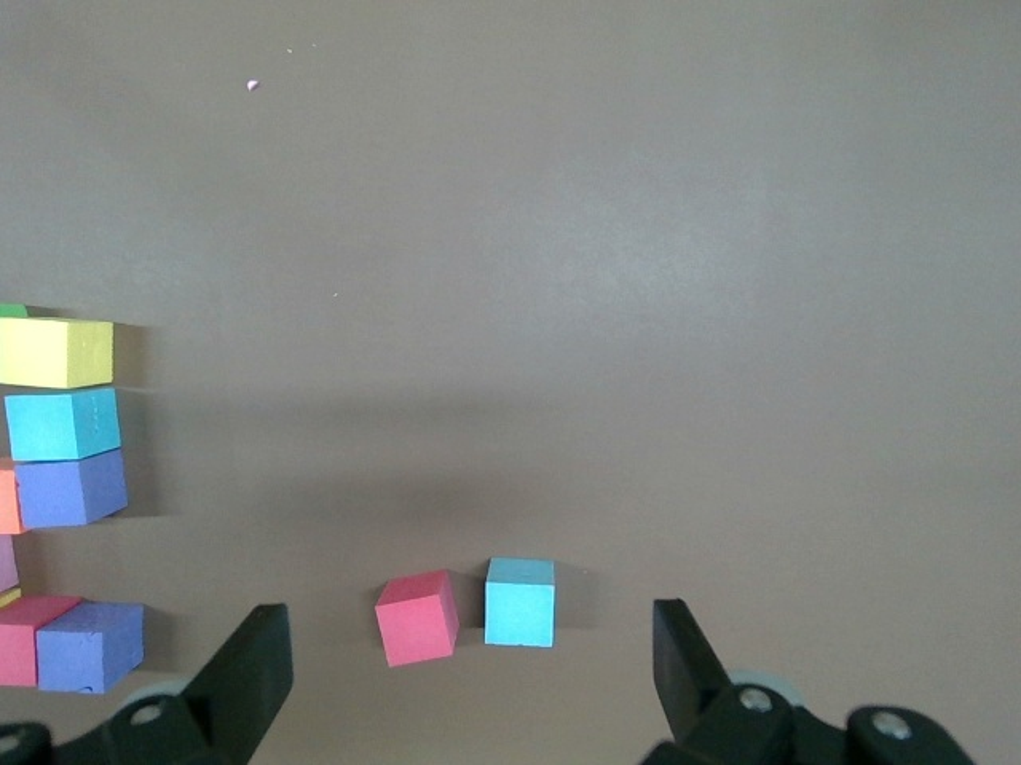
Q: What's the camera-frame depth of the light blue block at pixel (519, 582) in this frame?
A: ~21.8 inches.
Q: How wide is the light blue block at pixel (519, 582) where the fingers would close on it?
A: ~2.4 inches.
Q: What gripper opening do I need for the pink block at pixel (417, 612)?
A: ~2.7 inches.
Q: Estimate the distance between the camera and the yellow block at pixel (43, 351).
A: ~20.8 inches.
